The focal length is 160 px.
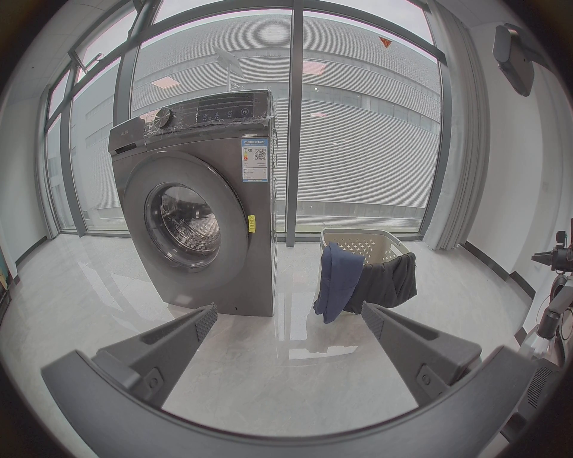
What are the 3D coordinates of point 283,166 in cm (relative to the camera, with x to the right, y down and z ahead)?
(-2.1, -45.7, 108.9)

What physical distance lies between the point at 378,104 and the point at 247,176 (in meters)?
1.290

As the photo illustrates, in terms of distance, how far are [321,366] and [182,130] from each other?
2.896ft

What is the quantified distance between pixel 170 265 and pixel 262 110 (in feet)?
1.985

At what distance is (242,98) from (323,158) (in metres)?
0.920

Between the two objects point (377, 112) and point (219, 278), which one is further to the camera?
point (377, 112)

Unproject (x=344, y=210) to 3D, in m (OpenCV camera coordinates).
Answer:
(0.502, -0.161, 1.287)

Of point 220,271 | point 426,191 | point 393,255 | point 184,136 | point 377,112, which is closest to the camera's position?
point 184,136

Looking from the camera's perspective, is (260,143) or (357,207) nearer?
(260,143)

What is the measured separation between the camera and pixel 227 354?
482mm

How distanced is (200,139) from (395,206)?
5.196ft

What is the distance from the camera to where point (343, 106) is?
92.5 centimetres

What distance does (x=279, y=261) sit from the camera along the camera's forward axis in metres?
1.061

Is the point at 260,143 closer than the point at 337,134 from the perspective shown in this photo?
Yes

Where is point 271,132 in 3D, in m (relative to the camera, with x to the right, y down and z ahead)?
(-0.037, -0.243, 0.350)

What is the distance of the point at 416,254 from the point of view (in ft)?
3.668

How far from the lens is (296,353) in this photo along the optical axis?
1.666 feet

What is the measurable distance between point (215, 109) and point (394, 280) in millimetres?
805

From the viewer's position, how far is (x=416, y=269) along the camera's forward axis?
0.945 m

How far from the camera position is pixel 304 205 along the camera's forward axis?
125.6cm

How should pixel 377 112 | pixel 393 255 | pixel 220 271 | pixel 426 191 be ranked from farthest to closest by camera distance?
pixel 426 191 → pixel 377 112 → pixel 393 255 → pixel 220 271

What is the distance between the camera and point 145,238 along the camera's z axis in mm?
446

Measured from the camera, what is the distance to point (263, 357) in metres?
0.488
